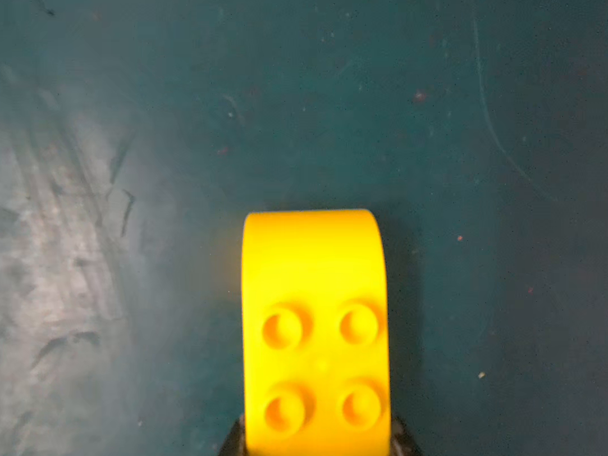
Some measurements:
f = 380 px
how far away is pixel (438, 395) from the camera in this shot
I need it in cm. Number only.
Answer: 10.7
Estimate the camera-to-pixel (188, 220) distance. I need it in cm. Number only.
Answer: 10.5
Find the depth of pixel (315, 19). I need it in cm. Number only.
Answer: 11.0
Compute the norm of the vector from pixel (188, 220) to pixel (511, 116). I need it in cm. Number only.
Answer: 9.9
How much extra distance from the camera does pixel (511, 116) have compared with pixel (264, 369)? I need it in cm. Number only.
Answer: 3.0
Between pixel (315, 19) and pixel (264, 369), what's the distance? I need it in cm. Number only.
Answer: 9.0
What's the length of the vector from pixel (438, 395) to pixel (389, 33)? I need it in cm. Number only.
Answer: 9.9
